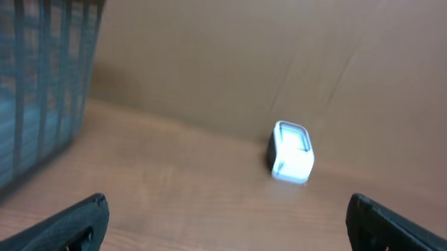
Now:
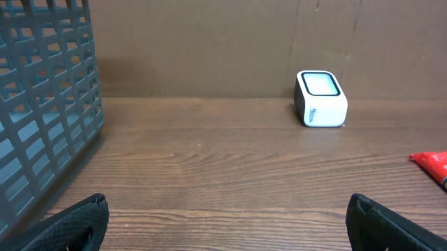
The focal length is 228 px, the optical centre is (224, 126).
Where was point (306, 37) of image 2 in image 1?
[289, 94]
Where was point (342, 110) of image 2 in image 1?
[308, 166]
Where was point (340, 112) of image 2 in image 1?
[306, 168]
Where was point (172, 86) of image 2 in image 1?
[156, 106]
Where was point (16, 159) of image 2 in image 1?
out of view
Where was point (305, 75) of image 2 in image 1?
[283, 125]
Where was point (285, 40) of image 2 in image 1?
[270, 92]
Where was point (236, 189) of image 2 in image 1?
[198, 224]
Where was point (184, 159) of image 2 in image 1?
[153, 182]
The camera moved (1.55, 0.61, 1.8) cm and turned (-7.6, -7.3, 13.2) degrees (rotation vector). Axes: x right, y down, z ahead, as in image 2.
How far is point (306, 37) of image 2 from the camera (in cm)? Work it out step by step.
Match in image 1: (289, 94)
Lens distortion: small
With the camera's turn undone = (289, 94) rotated by (7.6, 7.3, -13.2) degrees = (311, 42)
Parallax in x = 311 - 306 = 5 px, too small to triangulate
Estimated depth ≈ 55.0 cm
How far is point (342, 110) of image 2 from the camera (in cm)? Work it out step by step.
Match in image 1: (308, 166)
Lens distortion: small
With the camera's turn undone = (308, 166) rotated by (7.6, 7.3, -13.2) degrees = (346, 112)
Parallax in x = 346 - 342 = 4 px, too small to triangulate
Estimated depth ≈ 46.2 cm
